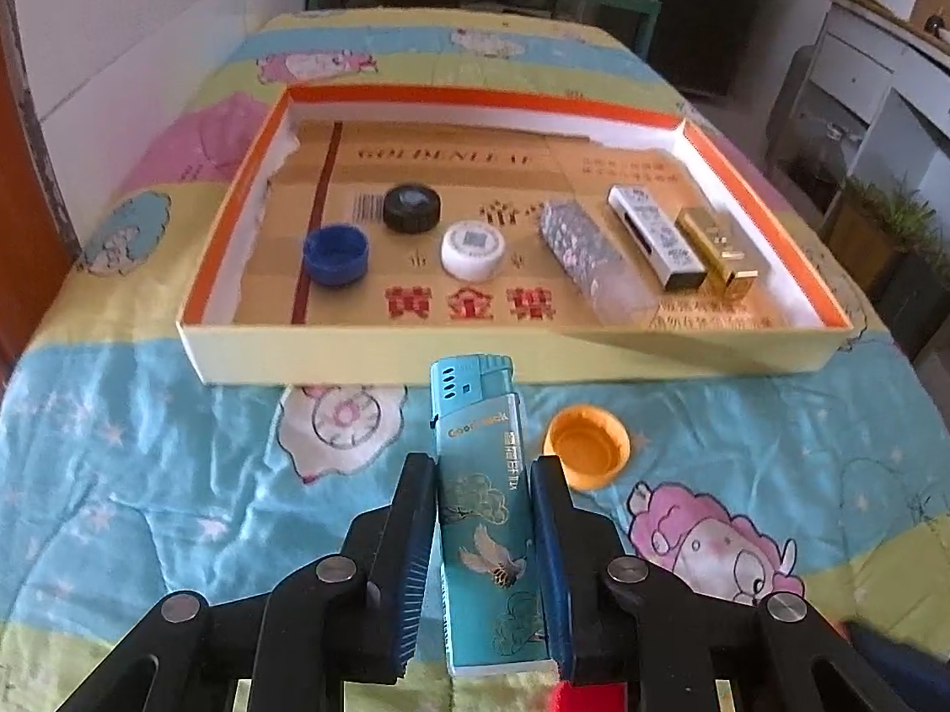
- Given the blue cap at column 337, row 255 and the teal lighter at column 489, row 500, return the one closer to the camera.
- the teal lighter
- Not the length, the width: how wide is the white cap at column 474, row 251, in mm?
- Around 30 mm, I'd say.
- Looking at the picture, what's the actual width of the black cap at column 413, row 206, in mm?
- About 30 mm.
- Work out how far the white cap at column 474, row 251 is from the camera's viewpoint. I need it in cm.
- It's 23.6 cm away.
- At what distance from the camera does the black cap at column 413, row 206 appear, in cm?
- 25.4 cm from the camera.
